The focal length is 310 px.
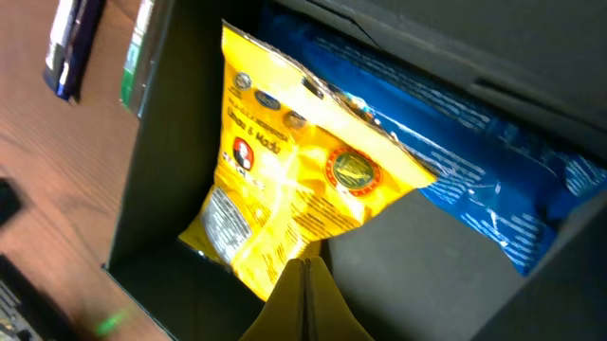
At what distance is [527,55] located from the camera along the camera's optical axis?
138mm

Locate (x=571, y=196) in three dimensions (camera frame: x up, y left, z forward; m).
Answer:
(-0.011, -0.106, 0.119)

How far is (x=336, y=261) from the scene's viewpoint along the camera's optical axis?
7.83 inches

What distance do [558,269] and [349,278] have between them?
0.353 feet

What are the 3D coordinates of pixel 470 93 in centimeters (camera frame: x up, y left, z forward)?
(3.6, -8.2, 14.7)

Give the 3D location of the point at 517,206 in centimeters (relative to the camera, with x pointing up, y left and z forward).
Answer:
(-1.5, -8.5, 12.0)

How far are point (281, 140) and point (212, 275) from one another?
115mm

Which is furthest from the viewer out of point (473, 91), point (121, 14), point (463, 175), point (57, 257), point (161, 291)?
point (57, 257)

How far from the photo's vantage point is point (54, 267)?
15.25 inches

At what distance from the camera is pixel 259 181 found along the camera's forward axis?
16.8cm

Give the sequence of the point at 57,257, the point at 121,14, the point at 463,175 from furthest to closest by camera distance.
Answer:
the point at 57,257 → the point at 121,14 → the point at 463,175

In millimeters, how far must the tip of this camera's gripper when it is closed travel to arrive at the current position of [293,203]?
69

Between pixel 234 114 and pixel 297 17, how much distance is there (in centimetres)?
5.8

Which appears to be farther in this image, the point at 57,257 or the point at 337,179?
the point at 57,257

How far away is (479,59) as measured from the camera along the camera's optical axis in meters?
0.146

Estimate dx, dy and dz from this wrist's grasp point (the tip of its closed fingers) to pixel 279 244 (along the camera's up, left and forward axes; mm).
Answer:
(-8, 12, 79)

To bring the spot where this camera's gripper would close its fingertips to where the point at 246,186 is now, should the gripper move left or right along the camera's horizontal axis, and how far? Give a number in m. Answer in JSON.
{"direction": "left", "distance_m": 0.031}

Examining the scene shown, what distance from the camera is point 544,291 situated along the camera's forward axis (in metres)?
0.148

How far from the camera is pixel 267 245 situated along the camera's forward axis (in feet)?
0.586

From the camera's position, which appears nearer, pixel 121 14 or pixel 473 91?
pixel 473 91

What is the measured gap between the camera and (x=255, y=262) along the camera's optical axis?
185 millimetres

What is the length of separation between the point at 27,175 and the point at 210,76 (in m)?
0.367

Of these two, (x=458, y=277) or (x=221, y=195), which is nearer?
(x=458, y=277)

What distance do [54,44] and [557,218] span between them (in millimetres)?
370

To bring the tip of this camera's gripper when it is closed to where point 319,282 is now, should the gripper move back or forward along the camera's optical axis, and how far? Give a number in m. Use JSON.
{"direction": "back", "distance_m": 0.021}

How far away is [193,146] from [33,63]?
0.283m

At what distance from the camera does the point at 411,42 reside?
156 mm
